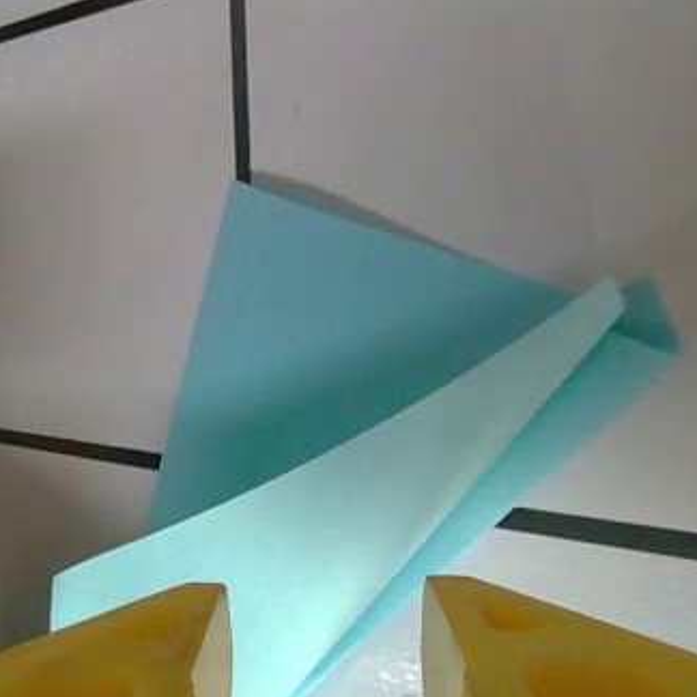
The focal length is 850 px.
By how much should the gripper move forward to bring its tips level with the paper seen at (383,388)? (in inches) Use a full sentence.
The fingertips would come level with the paper seen at (383,388) after a forward move of 2.3 in.

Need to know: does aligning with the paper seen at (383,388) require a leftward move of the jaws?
no

